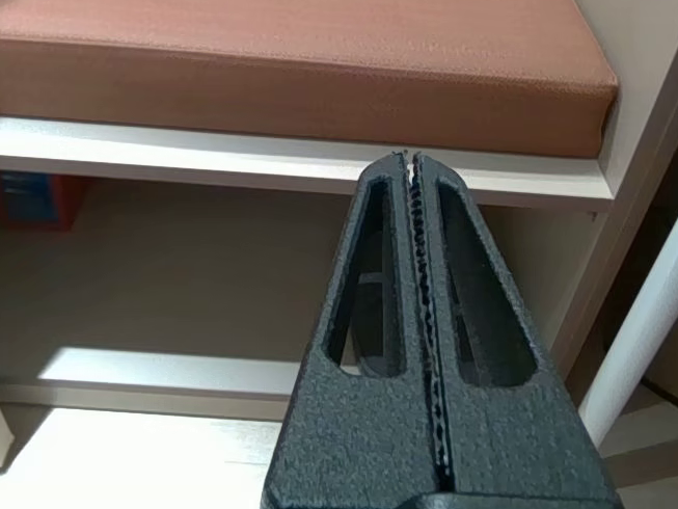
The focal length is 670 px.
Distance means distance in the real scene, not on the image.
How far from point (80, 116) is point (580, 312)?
1.764ft

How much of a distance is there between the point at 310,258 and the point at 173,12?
1.532 ft

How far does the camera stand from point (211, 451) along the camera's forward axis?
2.811ft

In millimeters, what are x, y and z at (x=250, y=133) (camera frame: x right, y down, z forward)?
(-85, -115, 630)

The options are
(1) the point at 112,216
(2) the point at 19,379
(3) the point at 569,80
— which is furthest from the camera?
(1) the point at 112,216

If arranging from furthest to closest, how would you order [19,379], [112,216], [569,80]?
[112,216] > [19,379] > [569,80]

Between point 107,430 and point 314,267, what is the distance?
35.2cm

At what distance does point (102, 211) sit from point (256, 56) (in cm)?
55.5

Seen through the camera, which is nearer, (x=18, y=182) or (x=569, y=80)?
(x=569, y=80)

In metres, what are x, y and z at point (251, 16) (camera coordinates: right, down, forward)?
(-0.083, -0.224, 0.615)

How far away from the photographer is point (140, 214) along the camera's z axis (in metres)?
1.034

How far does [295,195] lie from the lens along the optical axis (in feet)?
3.555

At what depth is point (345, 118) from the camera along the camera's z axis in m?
0.616

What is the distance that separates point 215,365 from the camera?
0.876 m

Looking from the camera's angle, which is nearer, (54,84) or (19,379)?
(54,84)

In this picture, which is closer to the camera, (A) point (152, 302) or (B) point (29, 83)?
(B) point (29, 83)

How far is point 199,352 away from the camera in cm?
88.6

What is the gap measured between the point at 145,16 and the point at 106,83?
0.236ft

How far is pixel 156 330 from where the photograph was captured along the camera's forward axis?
903 millimetres

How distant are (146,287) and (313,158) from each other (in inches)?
17.03

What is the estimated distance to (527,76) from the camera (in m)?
0.587

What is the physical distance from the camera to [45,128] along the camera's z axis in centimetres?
62.0

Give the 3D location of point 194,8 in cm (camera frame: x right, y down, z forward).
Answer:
(-13.7, -23.1, 61.7)
